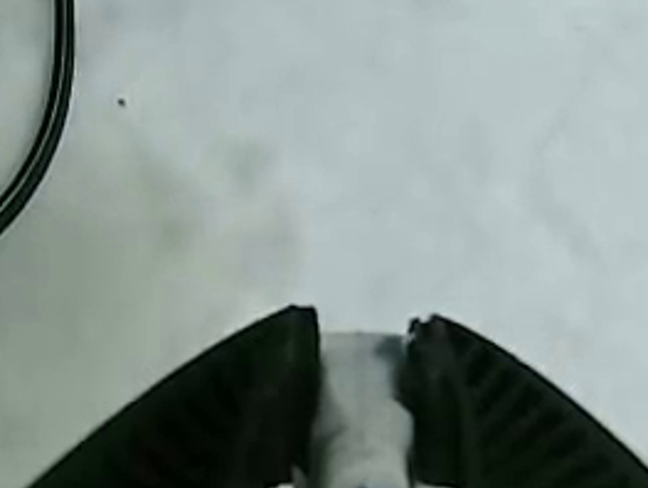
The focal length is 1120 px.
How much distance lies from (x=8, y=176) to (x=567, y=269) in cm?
11.2

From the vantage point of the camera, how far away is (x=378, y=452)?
0.395ft

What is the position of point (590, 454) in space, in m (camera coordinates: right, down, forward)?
(0.026, 0.020, 0.108)

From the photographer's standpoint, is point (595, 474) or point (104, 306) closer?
point (595, 474)

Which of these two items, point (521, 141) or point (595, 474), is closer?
point (595, 474)

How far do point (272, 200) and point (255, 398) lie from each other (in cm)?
10.9

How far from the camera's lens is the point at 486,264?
221mm

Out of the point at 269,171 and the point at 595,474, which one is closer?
the point at 595,474

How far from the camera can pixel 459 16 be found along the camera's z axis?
9.29 inches

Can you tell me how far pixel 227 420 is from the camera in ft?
0.374

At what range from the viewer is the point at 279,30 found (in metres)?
0.233

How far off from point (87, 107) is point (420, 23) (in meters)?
0.071

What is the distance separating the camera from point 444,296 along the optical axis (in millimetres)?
219

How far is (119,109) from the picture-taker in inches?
8.91

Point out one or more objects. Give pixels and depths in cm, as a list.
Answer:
- white two-prong plug (356,439): 12.2 cm

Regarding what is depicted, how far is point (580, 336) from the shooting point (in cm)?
21.9

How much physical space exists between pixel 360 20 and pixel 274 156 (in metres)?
0.036

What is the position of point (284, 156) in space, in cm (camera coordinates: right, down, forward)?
(-0.8, -1.8, 22.6)
